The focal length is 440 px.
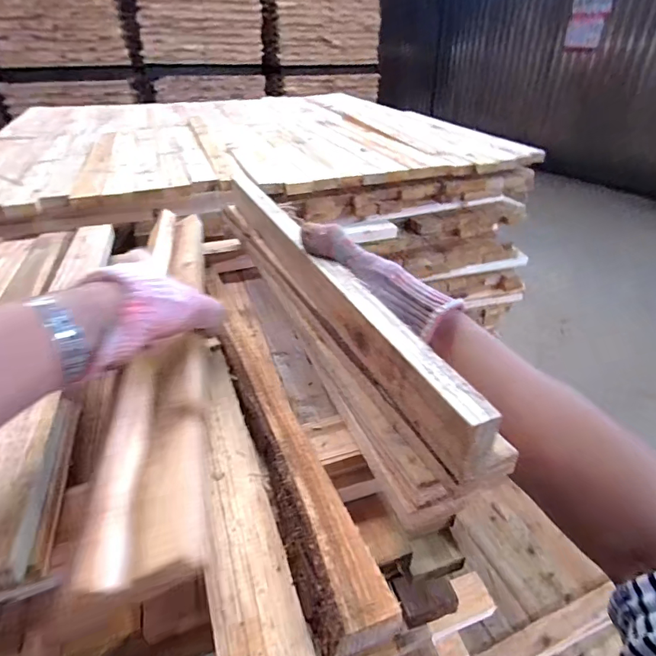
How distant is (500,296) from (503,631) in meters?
0.648

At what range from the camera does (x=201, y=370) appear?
0.323 m

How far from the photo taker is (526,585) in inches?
34.00

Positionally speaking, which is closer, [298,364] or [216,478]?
[216,478]

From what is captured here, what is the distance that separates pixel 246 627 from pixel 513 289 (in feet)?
2.910

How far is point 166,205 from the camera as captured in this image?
673 mm

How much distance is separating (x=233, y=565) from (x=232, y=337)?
233 mm

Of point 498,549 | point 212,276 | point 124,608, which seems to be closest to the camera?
point 124,608

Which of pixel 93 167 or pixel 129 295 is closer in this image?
pixel 129 295

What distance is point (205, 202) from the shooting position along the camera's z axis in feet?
2.270

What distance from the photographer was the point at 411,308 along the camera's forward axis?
0.340 m

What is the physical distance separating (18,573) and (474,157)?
2.739 feet

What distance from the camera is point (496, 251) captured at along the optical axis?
0.910m

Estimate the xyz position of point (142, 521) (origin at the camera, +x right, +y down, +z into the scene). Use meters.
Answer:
(-0.092, 0.097, 0.218)

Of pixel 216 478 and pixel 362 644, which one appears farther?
pixel 216 478

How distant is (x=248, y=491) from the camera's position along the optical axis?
265 millimetres

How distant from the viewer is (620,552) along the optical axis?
0.250 m

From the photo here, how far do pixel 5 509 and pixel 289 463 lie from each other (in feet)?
0.517

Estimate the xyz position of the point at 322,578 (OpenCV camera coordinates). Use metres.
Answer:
(-0.002, 0.120, 0.210)

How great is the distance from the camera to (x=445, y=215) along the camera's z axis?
33.13 inches

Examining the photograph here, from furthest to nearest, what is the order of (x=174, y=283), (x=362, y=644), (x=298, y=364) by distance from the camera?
(x=298, y=364)
(x=174, y=283)
(x=362, y=644)

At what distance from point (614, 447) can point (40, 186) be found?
2.566 feet

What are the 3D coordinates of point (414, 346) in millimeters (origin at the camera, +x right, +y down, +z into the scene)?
(50, 11, 255)
